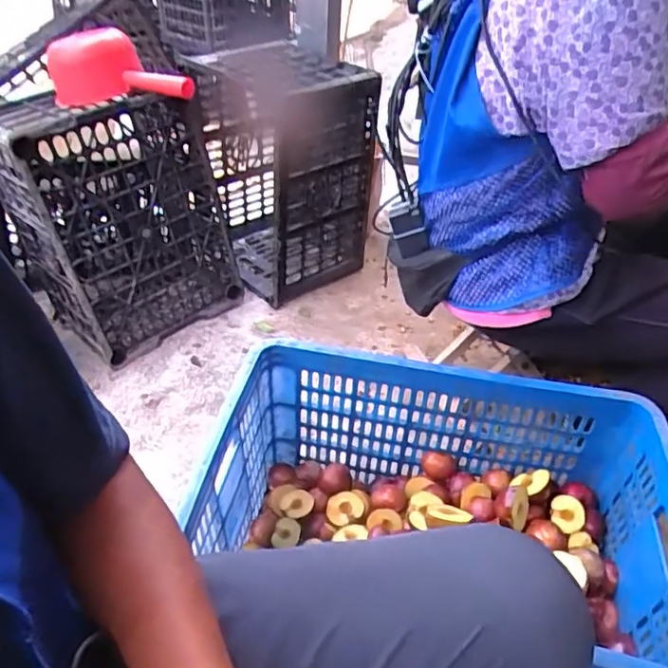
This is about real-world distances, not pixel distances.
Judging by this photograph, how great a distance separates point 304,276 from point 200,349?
0.31m

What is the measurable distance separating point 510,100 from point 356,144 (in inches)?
25.27

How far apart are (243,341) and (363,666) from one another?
3.046 feet

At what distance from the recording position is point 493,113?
2.363 feet

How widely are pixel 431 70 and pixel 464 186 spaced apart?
0.17 m

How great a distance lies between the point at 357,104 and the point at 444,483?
0.81m

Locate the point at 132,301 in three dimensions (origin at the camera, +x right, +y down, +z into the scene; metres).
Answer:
(-0.413, -0.067, 1.203)

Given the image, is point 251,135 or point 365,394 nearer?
point 365,394

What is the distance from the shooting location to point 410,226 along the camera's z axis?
36.57 inches

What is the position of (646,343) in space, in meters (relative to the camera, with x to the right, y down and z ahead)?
(0.439, 0.013, 0.825)

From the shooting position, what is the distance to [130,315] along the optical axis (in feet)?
3.98

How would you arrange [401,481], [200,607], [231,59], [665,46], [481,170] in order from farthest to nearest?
1. [231,59]
2. [401,481]
3. [481,170]
4. [665,46]
5. [200,607]

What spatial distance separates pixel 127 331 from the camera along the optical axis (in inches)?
47.82

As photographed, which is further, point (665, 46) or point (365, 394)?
point (365, 394)

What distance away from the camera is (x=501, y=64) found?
27.02 inches

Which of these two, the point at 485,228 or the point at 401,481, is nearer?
the point at 485,228

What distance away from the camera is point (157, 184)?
1.18 meters

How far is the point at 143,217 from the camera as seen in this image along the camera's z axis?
3.812 ft

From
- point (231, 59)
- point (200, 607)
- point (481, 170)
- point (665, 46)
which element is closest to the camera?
point (200, 607)

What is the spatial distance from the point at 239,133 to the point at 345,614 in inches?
47.87

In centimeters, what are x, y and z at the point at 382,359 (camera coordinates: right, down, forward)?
(6.6, 3.4, 79.7)

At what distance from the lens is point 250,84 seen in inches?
50.76

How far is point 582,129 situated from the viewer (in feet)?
2.16
